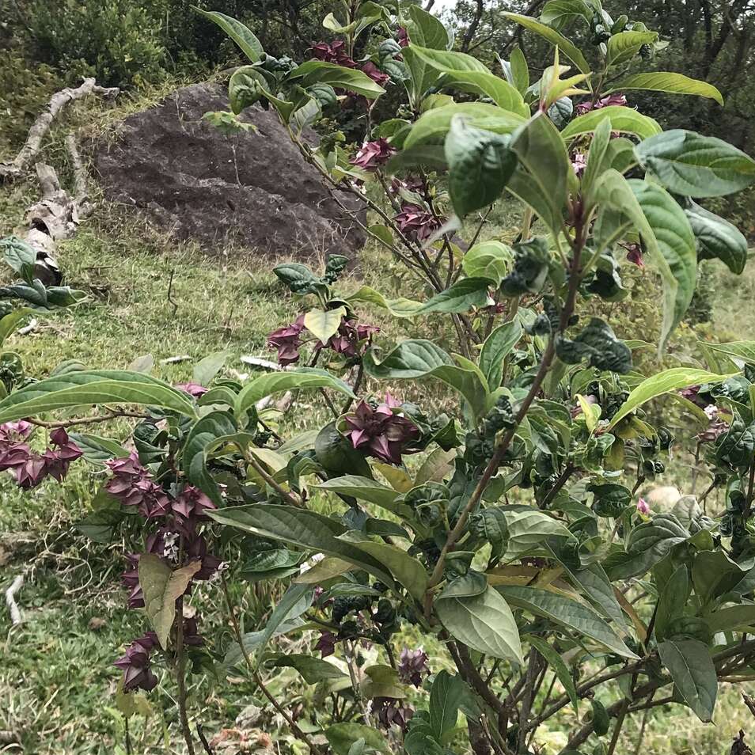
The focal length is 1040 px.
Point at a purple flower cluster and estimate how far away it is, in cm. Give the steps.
Location: (339, 340)
Opposite edges: (267, 343), (373, 335)
Span in the image = sqrt((373 - 267)**2 + (343 - 335)**2) = 106 px
Real span ~ 8.2 cm
Depth = focal length * real span / span in the image = 1040 * 8.2 / 106 = 80.5 cm
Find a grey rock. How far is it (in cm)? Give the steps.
Location: (224, 183)
Opposite edges: (97, 138), (363, 232)
Span in the image = sqrt((363 - 97)**2 + (232 - 138)**2) = 282 px
Real span ~ 134.8 cm
Depth = focal length * real span / span in the image = 1040 * 134.8 / 282 = 497.1 cm
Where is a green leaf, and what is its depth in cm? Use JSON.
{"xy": [85, 393], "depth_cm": 54.7}
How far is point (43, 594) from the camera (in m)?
1.835
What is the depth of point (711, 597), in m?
0.655
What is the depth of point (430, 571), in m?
0.601
